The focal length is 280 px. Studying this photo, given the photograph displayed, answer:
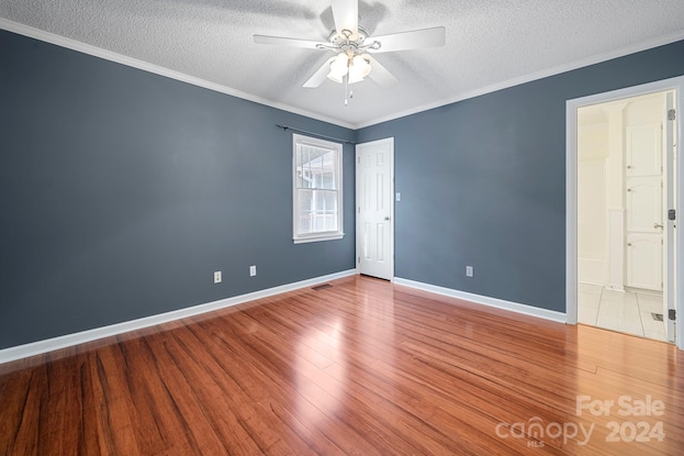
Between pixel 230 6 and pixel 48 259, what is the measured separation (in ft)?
8.02

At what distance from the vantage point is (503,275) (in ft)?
10.6

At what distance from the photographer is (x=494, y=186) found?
326cm

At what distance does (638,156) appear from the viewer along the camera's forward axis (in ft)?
12.1

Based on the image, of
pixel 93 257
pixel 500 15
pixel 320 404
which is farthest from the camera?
pixel 93 257

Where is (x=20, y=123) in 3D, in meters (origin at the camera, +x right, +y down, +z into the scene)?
(-2.51, -0.81, 2.11)

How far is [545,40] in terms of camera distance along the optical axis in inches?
91.2

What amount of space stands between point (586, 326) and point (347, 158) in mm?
3676

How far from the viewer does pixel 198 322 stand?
2.82 meters

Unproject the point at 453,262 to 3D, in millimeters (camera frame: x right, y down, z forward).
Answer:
(1461, 442, 3627)

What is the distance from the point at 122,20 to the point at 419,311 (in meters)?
3.70

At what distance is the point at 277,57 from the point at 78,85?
5.60ft

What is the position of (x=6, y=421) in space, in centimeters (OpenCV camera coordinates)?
(-184, 106, 150)

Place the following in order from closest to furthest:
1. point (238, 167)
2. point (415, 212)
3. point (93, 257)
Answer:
point (93, 257)
point (238, 167)
point (415, 212)

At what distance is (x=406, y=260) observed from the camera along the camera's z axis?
4132 mm

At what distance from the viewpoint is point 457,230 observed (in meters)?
3.59

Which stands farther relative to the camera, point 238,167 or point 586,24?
point 238,167

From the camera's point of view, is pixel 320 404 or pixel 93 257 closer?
pixel 320 404

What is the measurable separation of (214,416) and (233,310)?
5.58 feet

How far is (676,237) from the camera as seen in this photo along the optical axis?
233 centimetres

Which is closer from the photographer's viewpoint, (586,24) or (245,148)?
(586,24)

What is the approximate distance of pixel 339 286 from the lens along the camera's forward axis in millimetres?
4117

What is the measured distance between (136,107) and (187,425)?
275cm
